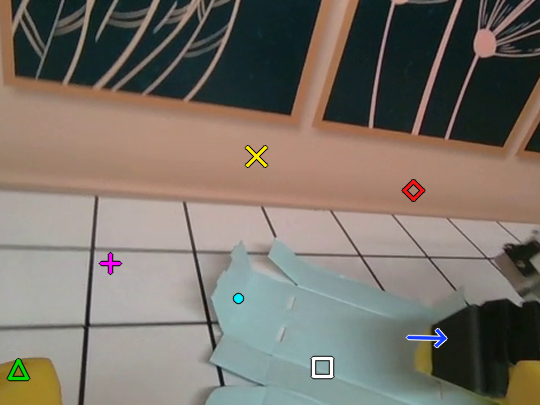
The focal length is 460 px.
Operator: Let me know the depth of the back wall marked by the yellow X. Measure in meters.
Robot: Somewhere near 0.590 meters.
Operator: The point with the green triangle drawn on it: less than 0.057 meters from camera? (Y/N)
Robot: N.
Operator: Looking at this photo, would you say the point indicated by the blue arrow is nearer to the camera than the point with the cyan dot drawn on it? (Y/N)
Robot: Y.
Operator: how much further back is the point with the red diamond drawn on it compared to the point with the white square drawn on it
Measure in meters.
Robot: My estimate is 0.308 meters.
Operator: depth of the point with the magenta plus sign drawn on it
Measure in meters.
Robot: Roughly 0.430 meters from the viewpoint.
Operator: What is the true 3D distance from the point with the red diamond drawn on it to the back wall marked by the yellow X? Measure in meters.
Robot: Around 0.256 meters, point to point.
